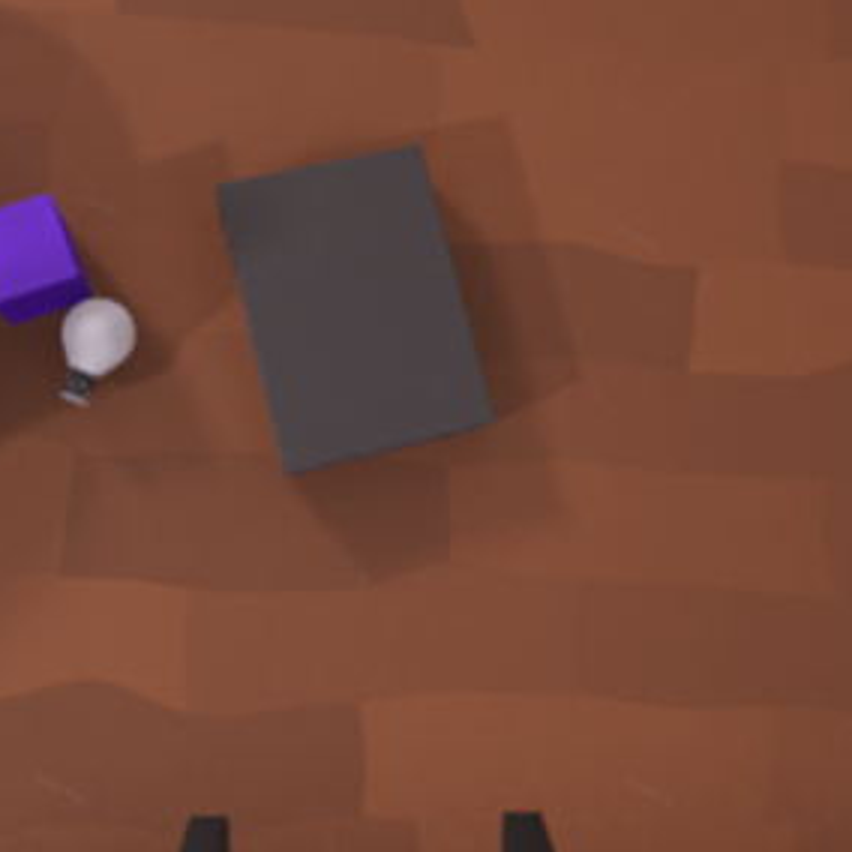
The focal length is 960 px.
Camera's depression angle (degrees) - 78 degrees
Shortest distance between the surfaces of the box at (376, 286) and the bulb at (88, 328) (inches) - 2.0 inches
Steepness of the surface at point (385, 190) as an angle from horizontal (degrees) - 0 degrees
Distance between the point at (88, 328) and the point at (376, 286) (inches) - 5.2 inches
